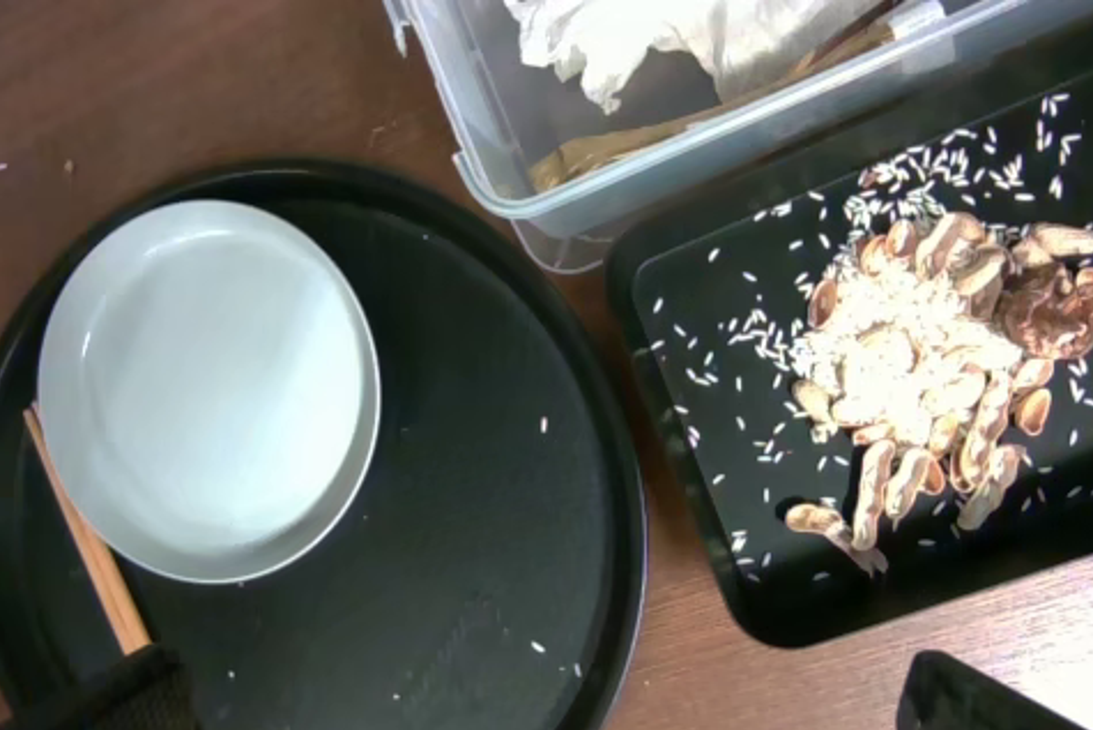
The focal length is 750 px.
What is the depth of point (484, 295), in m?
0.357
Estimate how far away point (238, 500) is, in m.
0.381
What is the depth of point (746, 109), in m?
0.242
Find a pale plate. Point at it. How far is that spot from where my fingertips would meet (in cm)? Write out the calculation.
Where the fingertips would meet: at (539, 687), depth ≈ 9.5 cm
Pale plate: at (208, 376), depth ≈ 38.2 cm
Forward = object depth − fingertip depth = 38.2 − 9.5 = 28.7 cm
Right of the fingertips ≈ -17.1 cm
Down from the fingertips ≈ -5.3 cm
Distance = √(forward² + right² + down²) = √(28.7² + (-17.1)² + (-5.3)²) = 33.8 cm
